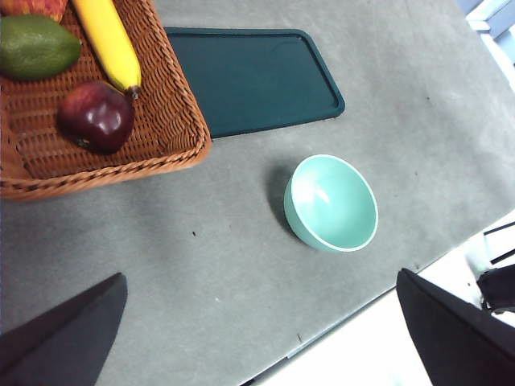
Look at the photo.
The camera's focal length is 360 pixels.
the plum left-right offset from the fingertips: Left by 5.8 inches.
jaw tips to the banana forward along the gripper's axis: 12.0 inches.
the wicker basket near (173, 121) distance from viewpoint: 15.2 inches.
